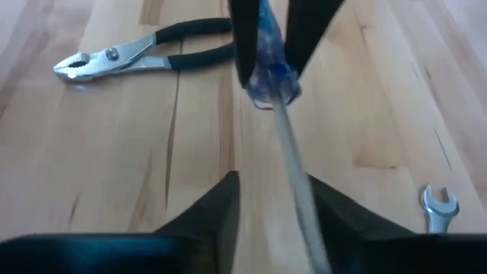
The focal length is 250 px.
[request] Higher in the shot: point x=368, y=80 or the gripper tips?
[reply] point x=368, y=80
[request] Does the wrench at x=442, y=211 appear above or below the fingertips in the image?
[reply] below
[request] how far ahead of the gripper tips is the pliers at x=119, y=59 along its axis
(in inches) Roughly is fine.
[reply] 4
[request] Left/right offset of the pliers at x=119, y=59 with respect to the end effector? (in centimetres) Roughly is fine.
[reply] left by 11
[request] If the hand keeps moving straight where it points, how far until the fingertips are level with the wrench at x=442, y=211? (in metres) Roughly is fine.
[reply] 0.04
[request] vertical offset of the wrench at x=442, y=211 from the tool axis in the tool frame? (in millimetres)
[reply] down by 47
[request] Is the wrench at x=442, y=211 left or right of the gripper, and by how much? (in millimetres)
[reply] right by 123
